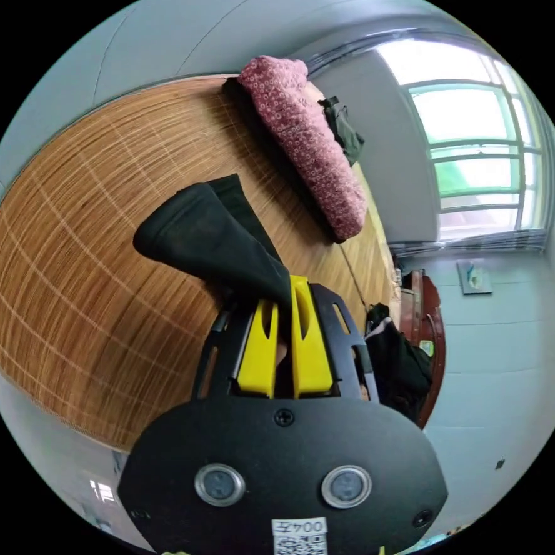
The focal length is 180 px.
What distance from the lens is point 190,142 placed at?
24.9cm

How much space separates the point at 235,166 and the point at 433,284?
2.664 metres

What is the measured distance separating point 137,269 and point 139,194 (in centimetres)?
11.3

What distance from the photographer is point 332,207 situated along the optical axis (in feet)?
1.561

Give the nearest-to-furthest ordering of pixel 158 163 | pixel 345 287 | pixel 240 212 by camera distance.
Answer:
pixel 158 163, pixel 240 212, pixel 345 287

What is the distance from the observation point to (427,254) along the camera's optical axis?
2.041m

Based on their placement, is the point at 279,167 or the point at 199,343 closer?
the point at 199,343

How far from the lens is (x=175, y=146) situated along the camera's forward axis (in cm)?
22.8

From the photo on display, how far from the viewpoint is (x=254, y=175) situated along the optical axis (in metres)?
0.375

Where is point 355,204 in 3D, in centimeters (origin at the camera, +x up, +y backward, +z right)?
(22.9, -49.4, 24.4)

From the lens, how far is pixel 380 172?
1584 millimetres

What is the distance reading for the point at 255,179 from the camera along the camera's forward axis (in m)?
0.378

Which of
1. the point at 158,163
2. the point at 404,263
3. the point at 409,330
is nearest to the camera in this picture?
the point at 158,163

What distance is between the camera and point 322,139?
0.376m

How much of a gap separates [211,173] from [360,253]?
83.6 centimetres

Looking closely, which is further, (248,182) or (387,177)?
(387,177)

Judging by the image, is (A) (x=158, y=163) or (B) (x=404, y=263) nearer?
(A) (x=158, y=163)

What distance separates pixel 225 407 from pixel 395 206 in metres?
2.502

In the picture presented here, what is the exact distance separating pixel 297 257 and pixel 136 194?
394 mm

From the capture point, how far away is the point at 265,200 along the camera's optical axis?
0.399 m

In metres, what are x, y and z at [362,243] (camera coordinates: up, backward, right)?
(0.196, -0.926, 0.484)

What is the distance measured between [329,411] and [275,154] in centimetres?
50.7

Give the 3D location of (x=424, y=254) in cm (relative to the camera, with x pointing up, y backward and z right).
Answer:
(35.8, -205.9, 216.8)
